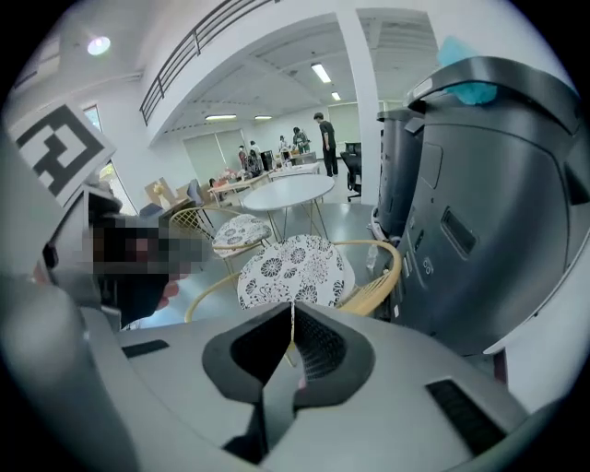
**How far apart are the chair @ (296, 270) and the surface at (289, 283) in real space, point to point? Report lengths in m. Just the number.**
0.058

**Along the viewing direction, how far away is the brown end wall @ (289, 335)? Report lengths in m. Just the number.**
Not in view.

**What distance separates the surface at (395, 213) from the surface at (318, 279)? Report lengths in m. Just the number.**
0.808

